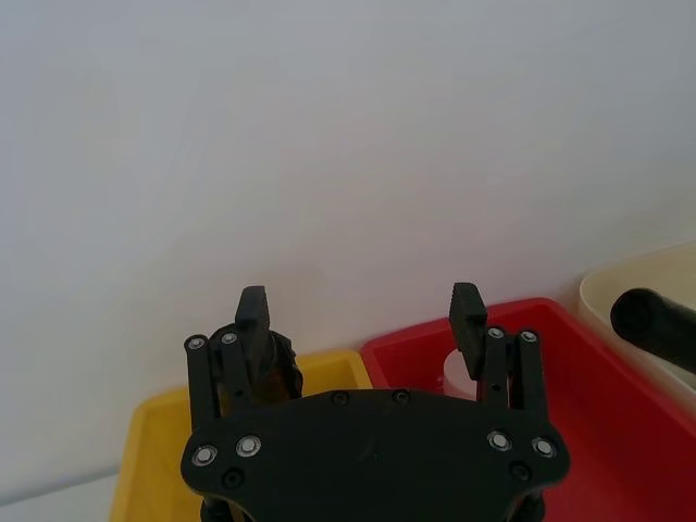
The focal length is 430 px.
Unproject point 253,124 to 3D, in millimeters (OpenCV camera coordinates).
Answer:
(-56, -83, 257)

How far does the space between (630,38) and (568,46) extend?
57 mm

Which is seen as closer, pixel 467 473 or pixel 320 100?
pixel 467 473

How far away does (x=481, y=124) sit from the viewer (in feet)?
1.00

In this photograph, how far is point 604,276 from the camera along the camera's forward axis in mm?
408

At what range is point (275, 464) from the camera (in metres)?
0.10

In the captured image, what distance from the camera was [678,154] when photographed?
1.266 ft

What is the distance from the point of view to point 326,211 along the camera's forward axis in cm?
29.5

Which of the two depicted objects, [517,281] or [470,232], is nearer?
[470,232]

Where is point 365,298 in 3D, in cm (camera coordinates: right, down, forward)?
(1.5, 2.8, 33.6)

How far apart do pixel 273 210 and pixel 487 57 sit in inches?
6.98

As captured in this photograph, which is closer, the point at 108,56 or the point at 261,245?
the point at 108,56

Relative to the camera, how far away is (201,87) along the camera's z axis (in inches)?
9.46

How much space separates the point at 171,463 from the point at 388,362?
0.19m

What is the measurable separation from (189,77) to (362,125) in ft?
0.35

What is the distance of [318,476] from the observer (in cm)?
9.4

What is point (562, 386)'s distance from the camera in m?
0.38
